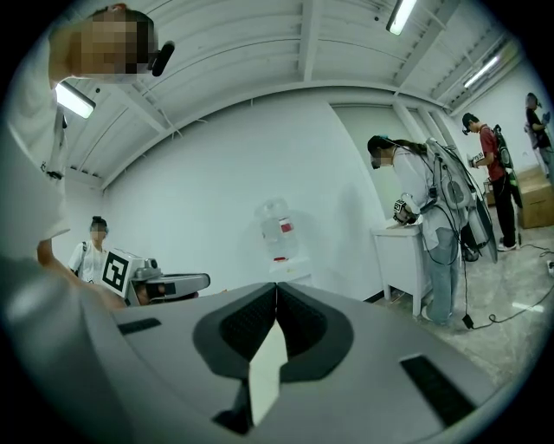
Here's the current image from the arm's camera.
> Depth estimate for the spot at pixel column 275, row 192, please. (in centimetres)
Around 124 centimetres.
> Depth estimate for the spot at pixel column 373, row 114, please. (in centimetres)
Around 147 centimetres.
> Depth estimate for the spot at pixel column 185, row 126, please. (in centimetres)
Around 136 centimetres.
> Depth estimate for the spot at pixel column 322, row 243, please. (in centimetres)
Around 118 centimetres.
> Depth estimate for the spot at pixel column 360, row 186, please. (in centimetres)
Around 121 centimetres.
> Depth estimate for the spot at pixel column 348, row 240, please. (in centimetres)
Around 117 centimetres.
